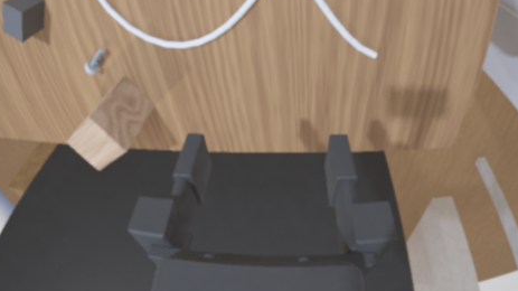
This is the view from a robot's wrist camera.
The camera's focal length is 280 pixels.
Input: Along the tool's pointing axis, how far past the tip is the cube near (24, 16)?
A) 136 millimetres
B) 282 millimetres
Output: A)
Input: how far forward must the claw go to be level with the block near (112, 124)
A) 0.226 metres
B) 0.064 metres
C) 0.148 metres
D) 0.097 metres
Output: D)
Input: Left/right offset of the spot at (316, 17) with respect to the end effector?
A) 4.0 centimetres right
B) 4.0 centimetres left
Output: A)
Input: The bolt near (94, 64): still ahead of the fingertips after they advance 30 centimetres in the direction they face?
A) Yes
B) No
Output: B)
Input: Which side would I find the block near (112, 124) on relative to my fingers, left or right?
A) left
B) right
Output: A)
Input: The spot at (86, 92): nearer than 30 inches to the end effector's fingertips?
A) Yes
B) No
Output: A)
